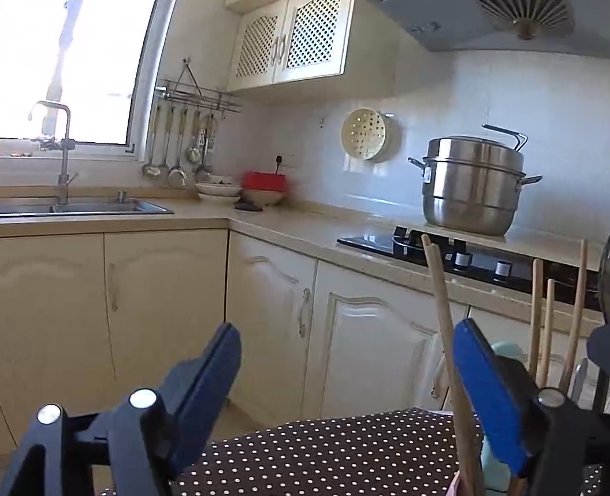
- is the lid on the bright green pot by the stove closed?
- The pot is silver metal, not green.
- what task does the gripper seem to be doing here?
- Not clear from one frame, but the open gripper is near some upright wooden sticks, so it may be handling utensils.
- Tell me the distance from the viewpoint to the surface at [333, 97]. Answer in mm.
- Approx. 1489mm.
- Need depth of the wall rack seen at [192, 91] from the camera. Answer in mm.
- Approx. 1515mm.
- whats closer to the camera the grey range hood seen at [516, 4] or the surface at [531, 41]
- The grey range hood seen at [516, 4].
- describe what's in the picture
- A kitchen with cream cabinets, a sink under a window, a pot near a black cooktop, and an open gripper with blue fingers in the foreground.
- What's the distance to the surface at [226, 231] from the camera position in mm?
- Approx. 1177mm.
